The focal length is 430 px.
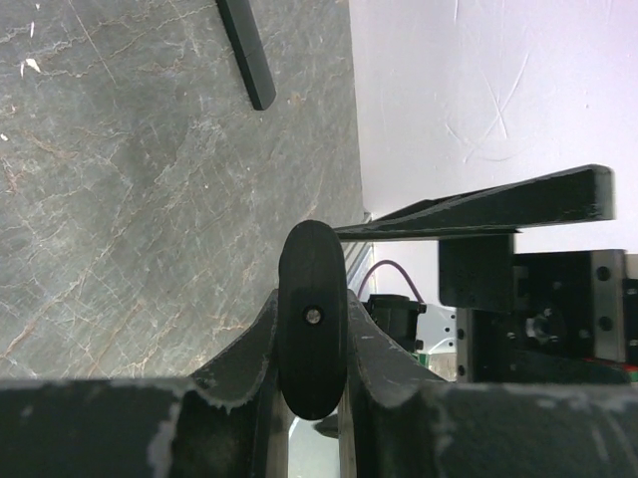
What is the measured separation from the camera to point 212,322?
15.11 inches

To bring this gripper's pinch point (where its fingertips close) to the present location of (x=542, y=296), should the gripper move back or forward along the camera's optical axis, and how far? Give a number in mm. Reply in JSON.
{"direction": "forward", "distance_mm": 52}

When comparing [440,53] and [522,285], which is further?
[440,53]

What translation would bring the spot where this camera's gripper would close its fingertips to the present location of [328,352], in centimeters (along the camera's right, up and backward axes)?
(0.4, -0.5, 5.6)

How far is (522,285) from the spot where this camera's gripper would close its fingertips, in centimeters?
11.5

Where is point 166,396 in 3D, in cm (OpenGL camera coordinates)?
(-1.2, -1.3, -3.4)

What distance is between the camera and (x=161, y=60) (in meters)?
0.31

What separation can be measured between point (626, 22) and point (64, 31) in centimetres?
72.2

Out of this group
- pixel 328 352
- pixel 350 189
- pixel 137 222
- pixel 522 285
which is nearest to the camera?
pixel 328 352

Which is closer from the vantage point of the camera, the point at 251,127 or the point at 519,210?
the point at 519,210

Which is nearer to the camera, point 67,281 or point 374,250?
point 67,281

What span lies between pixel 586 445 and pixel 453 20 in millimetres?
774

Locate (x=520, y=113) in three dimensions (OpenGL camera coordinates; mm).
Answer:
(334, 209, -709)

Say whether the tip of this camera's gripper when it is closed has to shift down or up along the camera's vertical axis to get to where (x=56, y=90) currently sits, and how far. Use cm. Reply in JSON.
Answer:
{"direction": "up", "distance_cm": 10.0}

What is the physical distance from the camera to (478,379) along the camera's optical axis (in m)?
0.23

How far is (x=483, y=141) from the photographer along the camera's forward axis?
748 mm

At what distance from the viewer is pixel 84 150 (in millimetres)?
252

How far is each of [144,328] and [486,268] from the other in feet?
0.76

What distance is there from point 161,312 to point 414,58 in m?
0.61

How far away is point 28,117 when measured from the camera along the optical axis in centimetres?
22.0

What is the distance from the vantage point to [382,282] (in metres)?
0.94

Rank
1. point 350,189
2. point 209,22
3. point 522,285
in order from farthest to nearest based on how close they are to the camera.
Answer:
1. point 350,189
2. point 209,22
3. point 522,285

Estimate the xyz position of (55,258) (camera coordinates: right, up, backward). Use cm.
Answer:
(-14.7, -1.1, -23.8)

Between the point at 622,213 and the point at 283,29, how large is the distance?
0.63 metres

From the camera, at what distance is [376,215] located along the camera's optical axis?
87.7 centimetres

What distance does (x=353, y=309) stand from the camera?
0.12 meters

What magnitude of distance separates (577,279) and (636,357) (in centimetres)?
3.7
